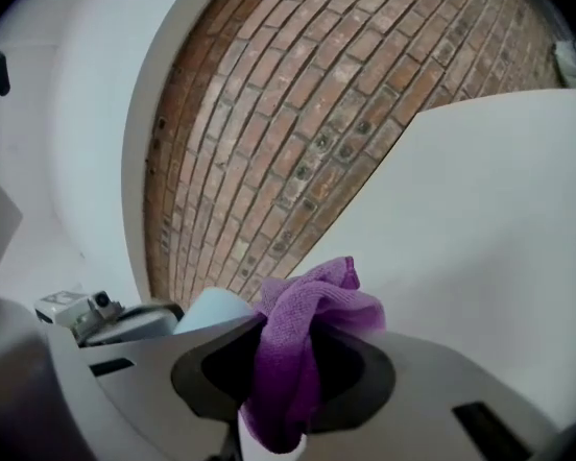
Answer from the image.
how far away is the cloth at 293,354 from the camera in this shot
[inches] 3.1 in.
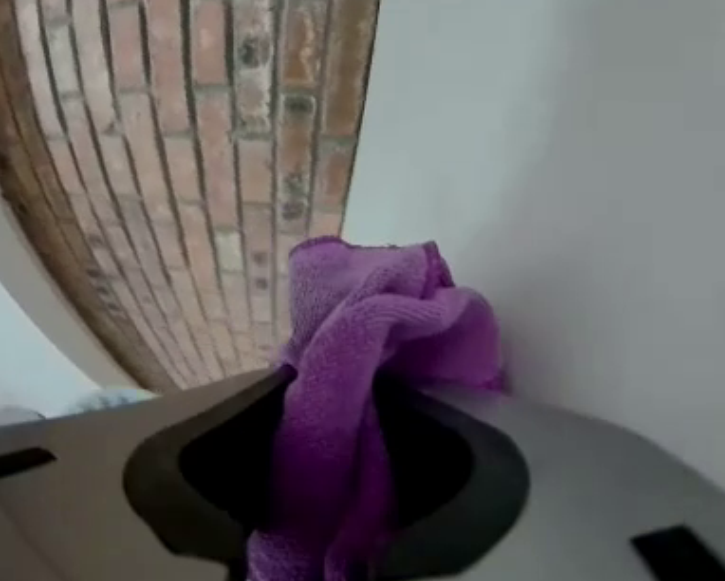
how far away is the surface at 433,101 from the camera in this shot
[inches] 7.2 in.
